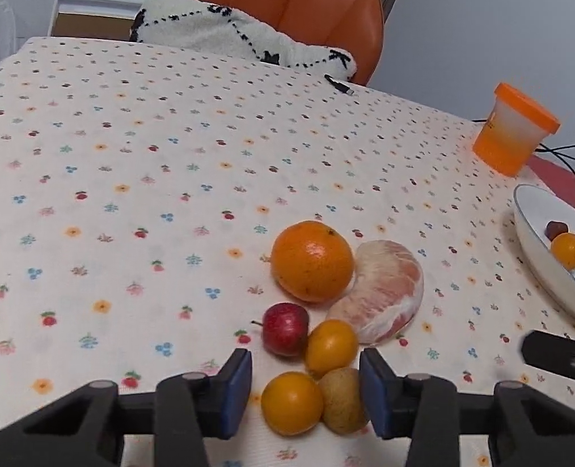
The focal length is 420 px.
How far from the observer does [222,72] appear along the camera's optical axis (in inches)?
17.12

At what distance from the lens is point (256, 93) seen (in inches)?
16.34

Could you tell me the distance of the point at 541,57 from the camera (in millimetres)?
1015

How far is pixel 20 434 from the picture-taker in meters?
0.062

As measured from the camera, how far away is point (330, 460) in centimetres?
15.4

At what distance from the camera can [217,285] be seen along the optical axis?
0.207 meters

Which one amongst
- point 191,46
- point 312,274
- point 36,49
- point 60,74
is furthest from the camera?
point 191,46

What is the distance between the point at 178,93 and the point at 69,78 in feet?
0.339

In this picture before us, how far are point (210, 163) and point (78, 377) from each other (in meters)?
0.180

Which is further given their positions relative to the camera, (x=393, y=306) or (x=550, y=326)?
(x=550, y=326)

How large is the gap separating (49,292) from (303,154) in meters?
0.232

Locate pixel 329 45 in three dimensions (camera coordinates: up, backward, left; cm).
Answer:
(42.8, -88.7, -9.0)

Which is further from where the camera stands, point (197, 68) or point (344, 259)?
point (197, 68)

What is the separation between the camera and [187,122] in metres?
0.324

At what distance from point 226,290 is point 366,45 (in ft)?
2.627

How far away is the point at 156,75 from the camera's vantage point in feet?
1.230

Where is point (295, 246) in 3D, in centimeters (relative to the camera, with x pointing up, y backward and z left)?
(-0.6, -20.5, -0.4)

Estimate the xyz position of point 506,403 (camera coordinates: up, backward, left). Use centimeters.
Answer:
(-3.8, -8.1, -5.0)

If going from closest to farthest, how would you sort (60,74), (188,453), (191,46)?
(188,453)
(60,74)
(191,46)

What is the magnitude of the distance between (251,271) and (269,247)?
2.5 cm

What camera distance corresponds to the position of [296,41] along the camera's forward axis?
90.8 cm

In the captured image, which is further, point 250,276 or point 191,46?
point 191,46

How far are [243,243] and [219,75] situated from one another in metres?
0.258
